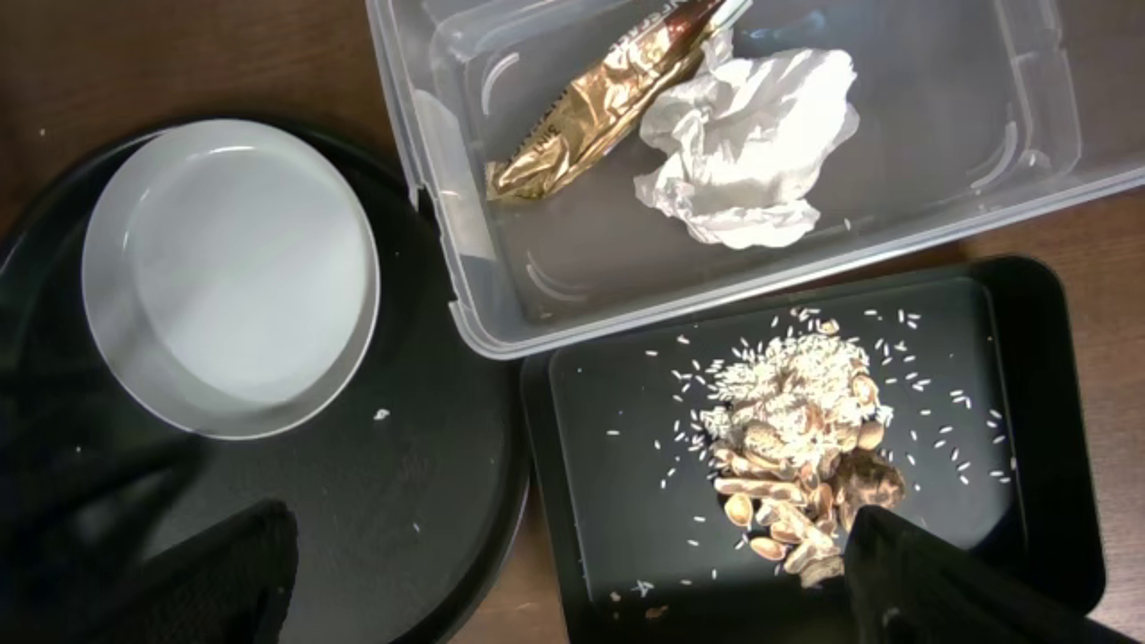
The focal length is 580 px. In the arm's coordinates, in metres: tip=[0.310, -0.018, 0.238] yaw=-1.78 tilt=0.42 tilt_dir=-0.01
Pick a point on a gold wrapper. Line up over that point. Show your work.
Gold wrapper: pixel (653, 59)
Where the gripper would land: (605, 375)
Offset right in the image ≈ 0.024 m
Offset up in the image ≈ 0.169 m
Image right, in the arm's axes = (cos(yaw), sin(yaw)) = (cos(-1.78), sin(-1.78)) = (-0.208, -0.978)
Image up, in the arm's axes = (-sin(yaw), cos(yaw)) = (0.978, -0.208)
Move = offset right * image right + offset up * image up = 0.024 * (-0.208, -0.978) + 0.169 * (0.978, -0.208) = (0.160, -0.059) m
Goal = tip + move = (0.310, -0.018) + (0.160, -0.059) = (0.470, -0.077) m
Distance to move = sqrt(0.160^2 + (-0.059)^2) = 0.171 m
Lined up to begin with (within 0.02 m)? 0.171 >= 0.02, so no
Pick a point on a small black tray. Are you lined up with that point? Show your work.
Small black tray: pixel (988, 342)
Where the gripper would land: (605, 375)
Offset right in the image ≈ 0.210 m
Offset up in the image ≈ 0.021 m
Image right, in the arm's axes = (cos(yaw), sin(yaw)) = (cos(-1.78), sin(-1.78)) = (-0.208, -0.978)
Image up, in the arm's axes = (-sin(yaw), cos(yaw)) = (0.978, -0.208)
Move = offset right * image right + offset up * image up = 0.210 * (-0.208, -0.978) + 0.021 * (0.978, -0.208) = (-0.023, -0.210) m
Goal = tip + move = (0.310, -0.018) + (-0.023, -0.210) = (0.287, -0.228) m
Distance to move = sqrt((-0.023)^2 + (-0.210)^2) = 0.211 m
Lined up (within 0.02 m)? 0.211 >= 0.02, so no
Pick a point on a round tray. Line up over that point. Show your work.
Round tray: pixel (399, 485)
Where the gripper would land: (605, 375)
Offset right in the image ≈ -0.125 m
Offset up in the image ≈ -0.071 m
Image right, in the arm's axes = (cos(yaw), sin(yaw)) = (cos(-1.78), sin(-1.78)) = (-0.208, -0.978)
Image up, in the arm's axes = (-sin(yaw), cos(yaw)) = (0.978, -0.208)
Move = offset right * image right + offset up * image up = -0.125 * (-0.208, -0.978) + (-0.071) * (0.978, -0.208) = (-0.043, 0.137) m
Goal = tip + move = (0.310, -0.018) + (-0.043, 0.137) = (0.267, 0.119) m
Distance to move = sqrt((-0.043)^2 + 0.137^2) = 0.144 m
Lined up to begin with (within 0.02 m)? 0.144 >= 0.02, so no
